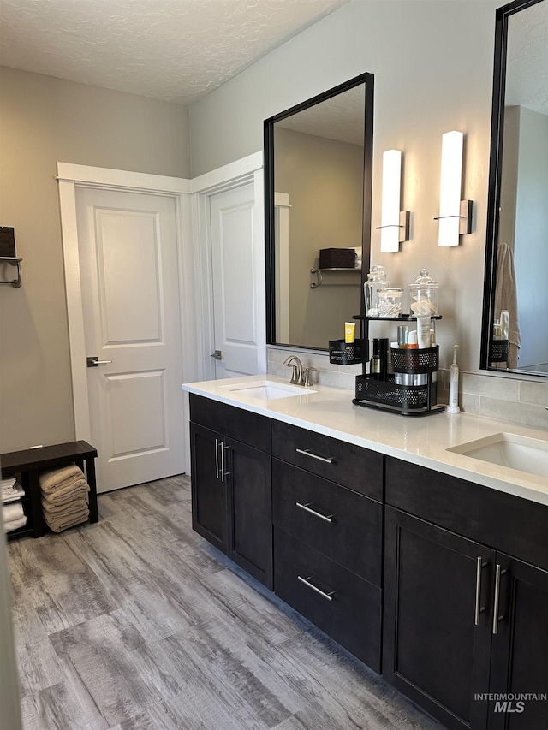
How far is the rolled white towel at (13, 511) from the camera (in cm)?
285.2
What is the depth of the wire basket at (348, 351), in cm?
230.9
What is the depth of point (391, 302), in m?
2.143
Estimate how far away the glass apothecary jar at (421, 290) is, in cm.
204.1
